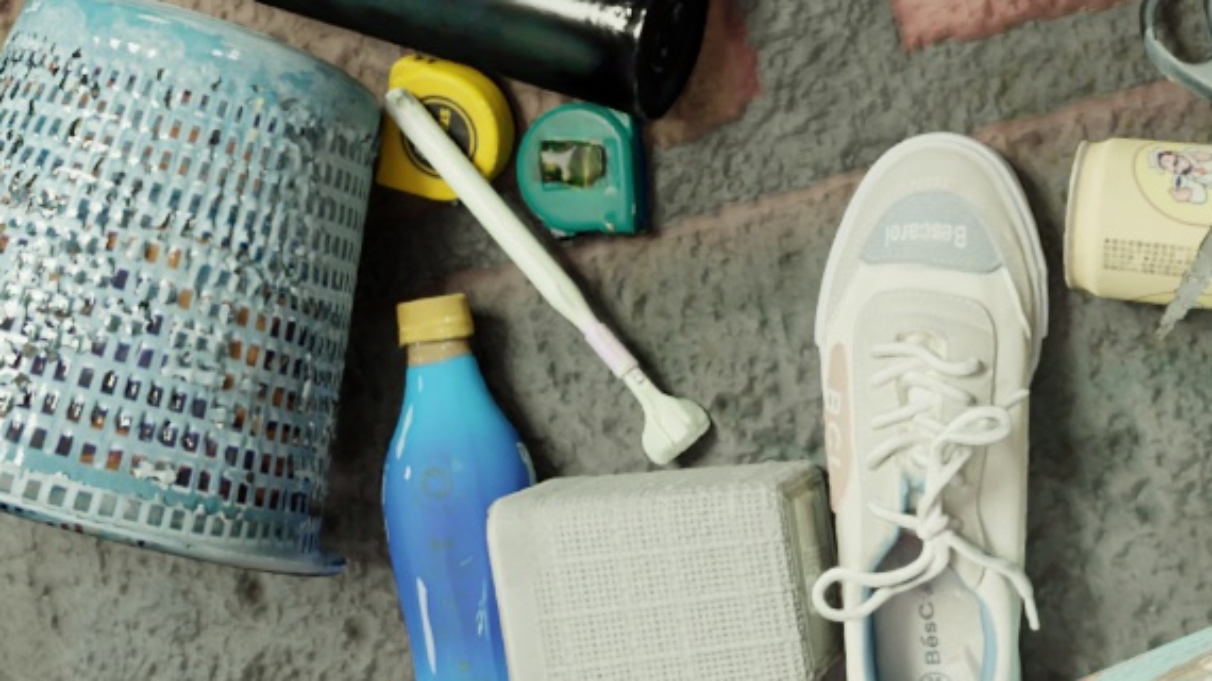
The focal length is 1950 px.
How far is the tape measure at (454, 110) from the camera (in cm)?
82.3
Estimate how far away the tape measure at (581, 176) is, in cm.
80.2
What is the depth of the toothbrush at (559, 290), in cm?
79.5
